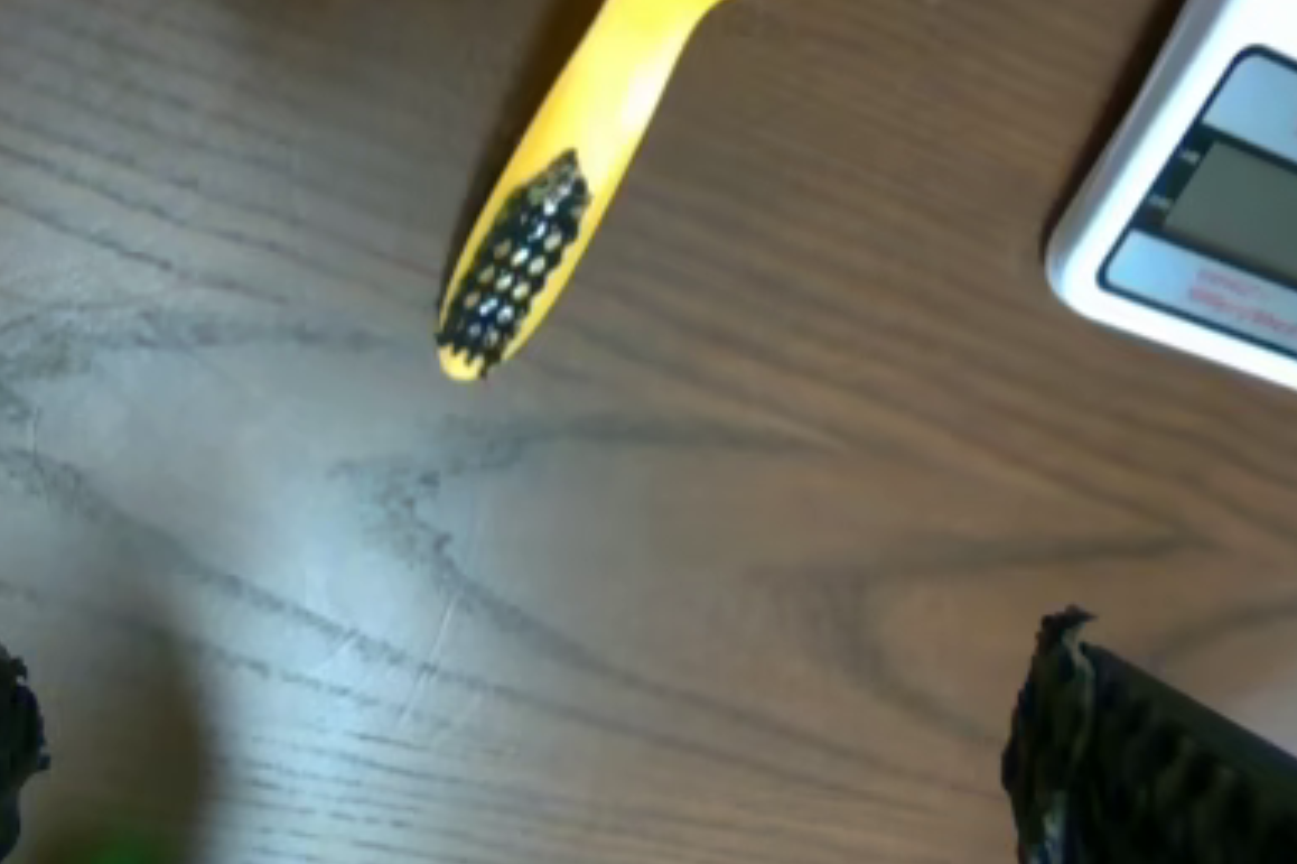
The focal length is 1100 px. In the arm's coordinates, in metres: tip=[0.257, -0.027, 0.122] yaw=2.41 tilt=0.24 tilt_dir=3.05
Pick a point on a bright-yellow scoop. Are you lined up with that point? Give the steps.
Bright-yellow scoop: at (603, 85)
Spot straight below the gripper: (396, 286)
Offset right in the picture ~ 0.035 m
Offset up in the picture ~ 0.042 m
Picture right, in the arm's axes = (cos(yaw), sin(yaw)) = (cos(2.41), sin(2.41)) = (-0.744, 0.668)
Picture up, in the arm's axes = (-sin(yaw), cos(yaw)) = (-0.668, -0.744)
Move = offset right * picture right + offset up * picture up = 0.035 * (-0.744, 0.668) + 0.042 * (-0.668, -0.744) = (-0.054, -0.008) m
Target = tip + move = (0.257, -0.027) + (-0.054, -0.008) = (0.203, -0.035) m
Distance to move = sqrt((-0.054)**2 + (-0.008)**2) = 0.055 m
Lined up (within 0.02 m)? 0.055 >= 0.02, so no
